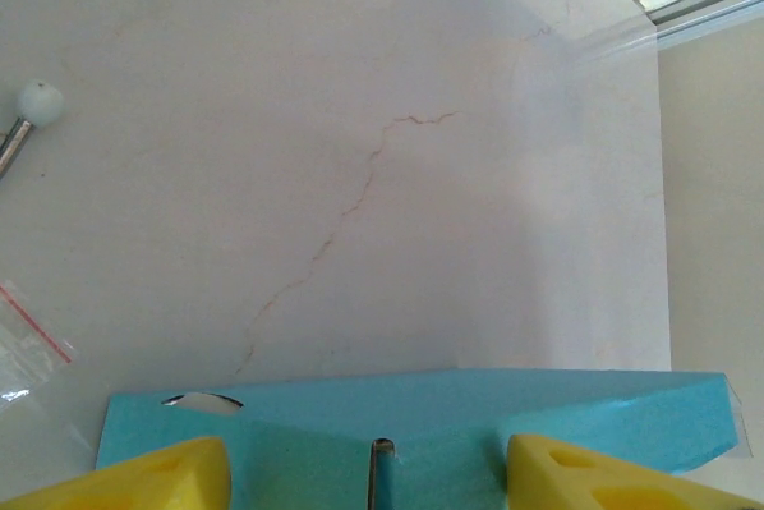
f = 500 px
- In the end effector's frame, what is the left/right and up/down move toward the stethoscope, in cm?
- left 9.4 cm, up 5.5 cm
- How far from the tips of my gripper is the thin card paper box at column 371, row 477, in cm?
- 2.0 cm
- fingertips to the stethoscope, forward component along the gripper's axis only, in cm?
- 8.1 cm
